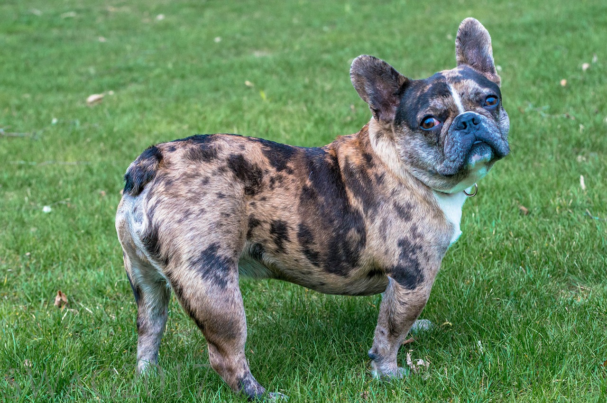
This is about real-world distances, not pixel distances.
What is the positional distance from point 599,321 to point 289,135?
433 centimetres

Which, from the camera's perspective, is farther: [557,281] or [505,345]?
[557,281]

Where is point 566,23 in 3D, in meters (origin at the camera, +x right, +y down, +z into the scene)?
(4.77, -3.22, 10.77)

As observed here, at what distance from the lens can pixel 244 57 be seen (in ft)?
38.0

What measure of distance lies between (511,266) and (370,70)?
203 cm

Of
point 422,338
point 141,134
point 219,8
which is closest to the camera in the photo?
point 422,338

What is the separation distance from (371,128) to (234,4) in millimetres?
14728

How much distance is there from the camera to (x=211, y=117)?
26.4ft

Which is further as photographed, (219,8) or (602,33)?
(219,8)

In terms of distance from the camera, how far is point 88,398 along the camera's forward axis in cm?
329

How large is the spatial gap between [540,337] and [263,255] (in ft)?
5.61

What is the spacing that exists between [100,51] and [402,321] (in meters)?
11.5

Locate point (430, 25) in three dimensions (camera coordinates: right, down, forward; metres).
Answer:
(2.63, -3.64, 12.29)

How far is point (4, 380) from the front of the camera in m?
3.38

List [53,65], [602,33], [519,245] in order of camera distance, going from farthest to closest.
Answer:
[53,65] → [602,33] → [519,245]

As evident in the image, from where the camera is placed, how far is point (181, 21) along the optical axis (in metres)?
15.6

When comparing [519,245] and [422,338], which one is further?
[519,245]

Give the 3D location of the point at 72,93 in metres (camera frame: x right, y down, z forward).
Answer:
(-3.93, -1.84, 10.12)

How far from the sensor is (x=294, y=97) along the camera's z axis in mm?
8891

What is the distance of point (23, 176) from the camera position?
22.1ft

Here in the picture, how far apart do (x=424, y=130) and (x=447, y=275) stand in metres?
1.52

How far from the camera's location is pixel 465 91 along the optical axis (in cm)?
329

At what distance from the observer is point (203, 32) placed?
1374 cm
